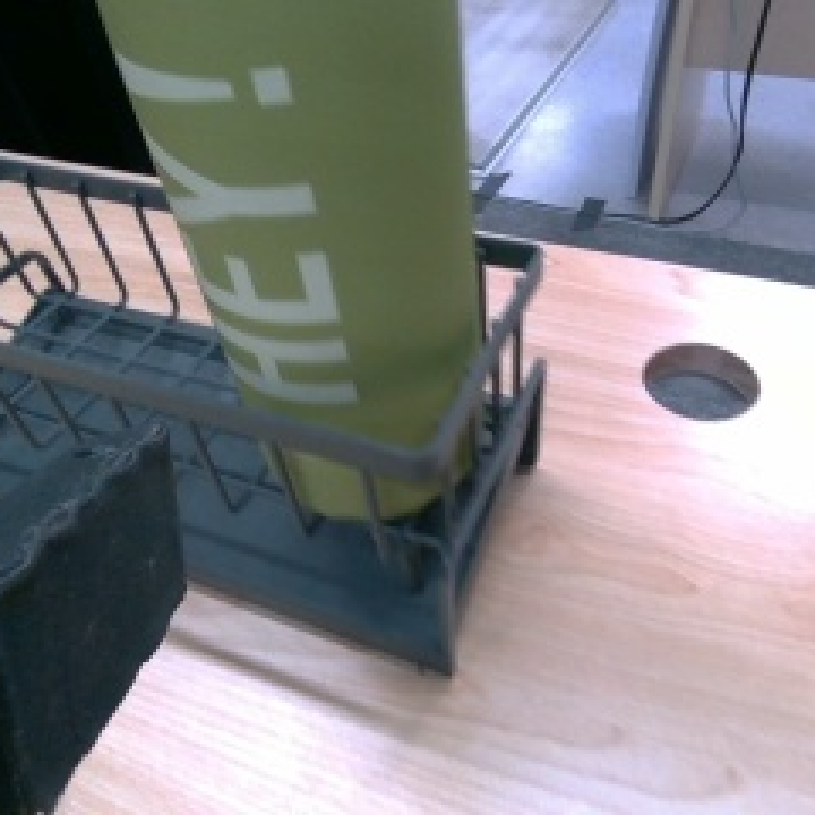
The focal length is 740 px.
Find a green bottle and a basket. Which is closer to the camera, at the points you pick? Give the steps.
Green bottle: pixel (300, 103), depth ≈ 13.2 cm
Basket: pixel (83, 324), depth ≈ 31.2 cm
Depths: 13.2 < 31.2
Answer: green bottle
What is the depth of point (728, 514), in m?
0.272
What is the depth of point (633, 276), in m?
0.381
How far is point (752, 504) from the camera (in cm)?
27.5
